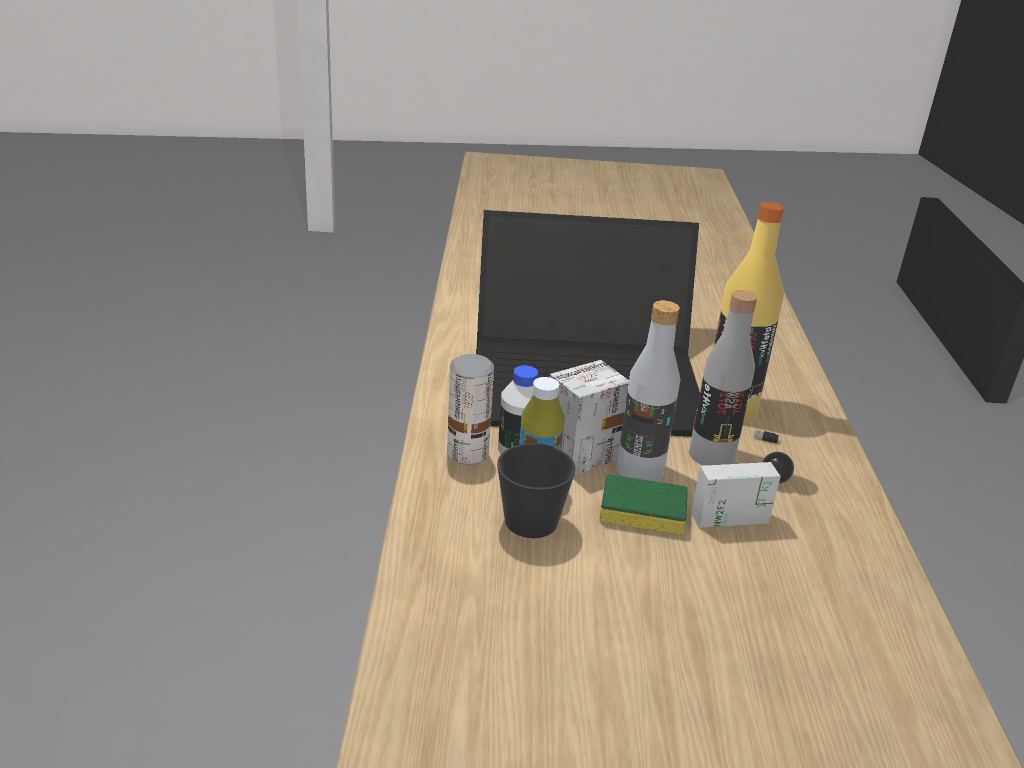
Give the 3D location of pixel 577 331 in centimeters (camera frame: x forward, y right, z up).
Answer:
(148.5, 9.9, 7.9)

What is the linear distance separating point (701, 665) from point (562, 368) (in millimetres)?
564

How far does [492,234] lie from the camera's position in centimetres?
146.0

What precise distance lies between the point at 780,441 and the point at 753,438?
1.42 inches

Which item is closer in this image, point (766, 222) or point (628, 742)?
point (628, 742)

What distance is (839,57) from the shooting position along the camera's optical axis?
4.512 meters

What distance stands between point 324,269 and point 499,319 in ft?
6.153

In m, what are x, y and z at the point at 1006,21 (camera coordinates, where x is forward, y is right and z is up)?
(4.128, 2.078, 1.524)

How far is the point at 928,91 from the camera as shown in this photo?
464.9 cm

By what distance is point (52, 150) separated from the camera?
4.066m

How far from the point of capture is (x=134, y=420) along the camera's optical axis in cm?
241.3

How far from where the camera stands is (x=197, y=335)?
279.9cm

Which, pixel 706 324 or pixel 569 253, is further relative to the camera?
pixel 706 324

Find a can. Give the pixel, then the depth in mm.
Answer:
[470,408], 1183 mm

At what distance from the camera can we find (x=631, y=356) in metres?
1.473

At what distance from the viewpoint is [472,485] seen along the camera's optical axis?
3.918 ft

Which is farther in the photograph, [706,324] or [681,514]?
[706,324]

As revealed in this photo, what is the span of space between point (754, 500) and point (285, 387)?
66.81 inches

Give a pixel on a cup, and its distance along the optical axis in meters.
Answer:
(533, 503), 1.079 meters
